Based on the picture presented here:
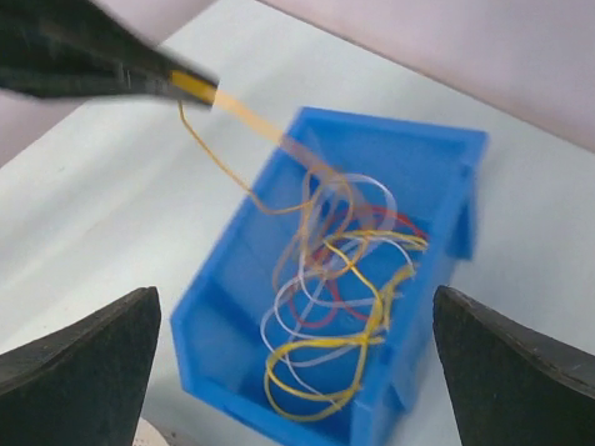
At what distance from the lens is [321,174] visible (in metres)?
0.434

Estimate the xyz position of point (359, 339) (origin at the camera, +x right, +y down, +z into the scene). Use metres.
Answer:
(0.049, 0.093, 0.386)

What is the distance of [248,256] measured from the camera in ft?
1.230

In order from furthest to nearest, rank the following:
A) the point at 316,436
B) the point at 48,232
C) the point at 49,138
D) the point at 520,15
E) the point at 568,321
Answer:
1. the point at 49,138
2. the point at 48,232
3. the point at 520,15
4. the point at 568,321
5. the point at 316,436

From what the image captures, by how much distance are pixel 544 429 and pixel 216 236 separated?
17.51 inches

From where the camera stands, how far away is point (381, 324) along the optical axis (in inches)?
15.08

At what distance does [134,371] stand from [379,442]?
10.01 inches

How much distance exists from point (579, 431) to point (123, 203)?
571mm

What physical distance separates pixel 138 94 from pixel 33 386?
139 mm

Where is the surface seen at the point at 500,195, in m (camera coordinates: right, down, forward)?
(0.180, -0.024, 0.433)

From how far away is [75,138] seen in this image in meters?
0.692

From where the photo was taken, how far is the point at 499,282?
0.388 meters

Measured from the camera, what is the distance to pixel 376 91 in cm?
55.5

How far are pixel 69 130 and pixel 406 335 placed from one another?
2.018ft

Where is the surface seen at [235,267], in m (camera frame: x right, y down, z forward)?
(-0.046, 0.034, 0.364)

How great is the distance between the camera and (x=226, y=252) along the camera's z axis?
1.152 feet

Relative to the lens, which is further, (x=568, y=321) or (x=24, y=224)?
(x=24, y=224)

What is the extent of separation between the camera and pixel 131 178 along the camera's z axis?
0.602 metres

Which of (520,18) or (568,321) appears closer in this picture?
(568,321)

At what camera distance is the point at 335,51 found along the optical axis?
61.7cm

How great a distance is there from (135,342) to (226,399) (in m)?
0.237

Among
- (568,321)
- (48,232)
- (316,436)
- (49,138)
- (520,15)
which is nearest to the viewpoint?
(316,436)

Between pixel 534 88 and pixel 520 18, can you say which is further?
pixel 534 88
